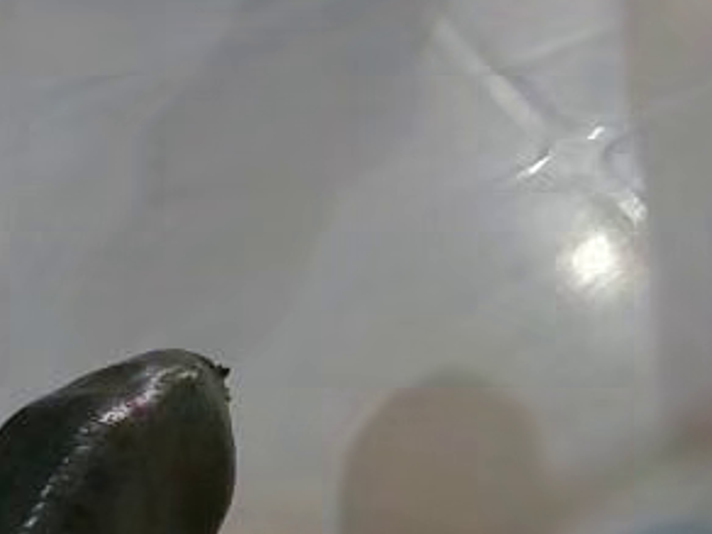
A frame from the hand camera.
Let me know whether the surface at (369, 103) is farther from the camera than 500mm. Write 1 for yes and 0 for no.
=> 0
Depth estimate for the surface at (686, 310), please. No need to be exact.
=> 150mm.
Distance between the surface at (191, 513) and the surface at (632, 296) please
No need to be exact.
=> 86mm.
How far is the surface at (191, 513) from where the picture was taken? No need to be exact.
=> 97mm.
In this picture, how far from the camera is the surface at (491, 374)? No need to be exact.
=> 149mm.
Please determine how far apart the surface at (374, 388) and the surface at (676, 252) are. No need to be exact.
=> 56mm.
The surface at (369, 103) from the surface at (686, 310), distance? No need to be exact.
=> 100mm.
